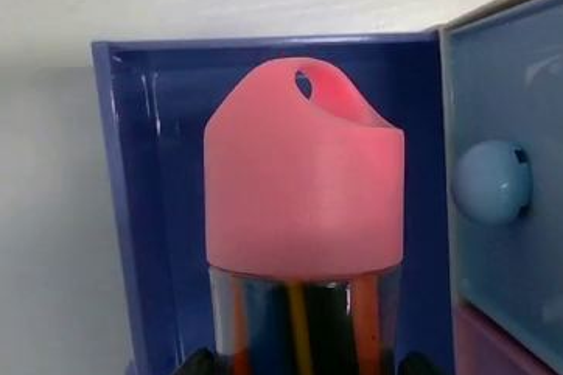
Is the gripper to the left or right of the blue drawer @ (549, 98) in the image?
left

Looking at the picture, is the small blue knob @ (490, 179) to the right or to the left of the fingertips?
right

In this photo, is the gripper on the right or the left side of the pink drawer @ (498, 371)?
left

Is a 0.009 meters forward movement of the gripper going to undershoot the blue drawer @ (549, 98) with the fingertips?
yes

